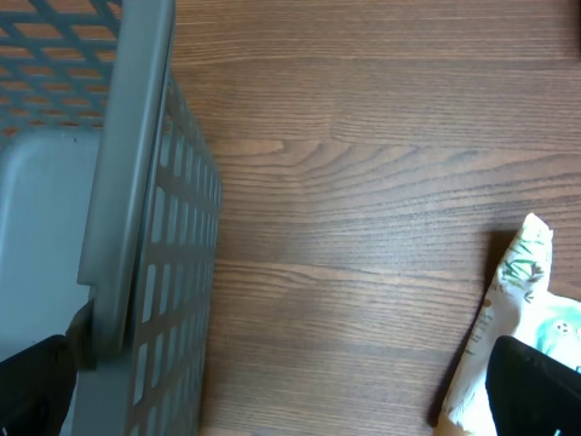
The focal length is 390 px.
Estimate how far from the lens the spot at 33,154 is.
Answer: The spot at 33,154 sits 0.382 meters from the camera.
Which one's nearer, the spot at 56,394 or the spot at 553,348?
Answer: In the comparison between the spot at 56,394 and the spot at 553,348, the closer to the camera is the spot at 56,394.
If I drew a straight line from the spot at 50,201 to the spot at 406,417, how long would it be?
Answer: The distance separating the spot at 50,201 and the spot at 406,417 is roughly 0.396 meters.
